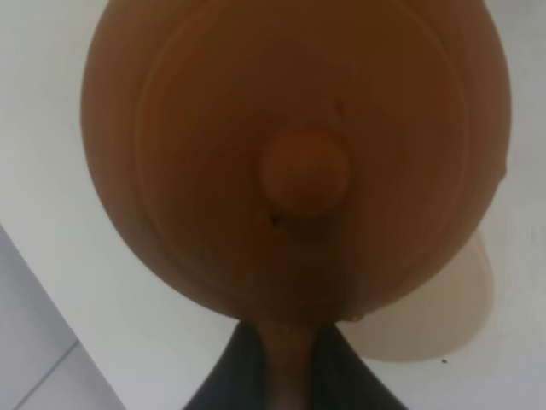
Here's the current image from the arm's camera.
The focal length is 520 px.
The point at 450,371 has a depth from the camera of 26.7 cm.
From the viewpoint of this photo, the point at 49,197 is 29.7 cm away.
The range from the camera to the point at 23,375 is 37.4 cm.
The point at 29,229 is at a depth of 32.2 cm.
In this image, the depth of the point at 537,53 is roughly 16.0 cm.
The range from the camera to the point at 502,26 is 15.7 cm.
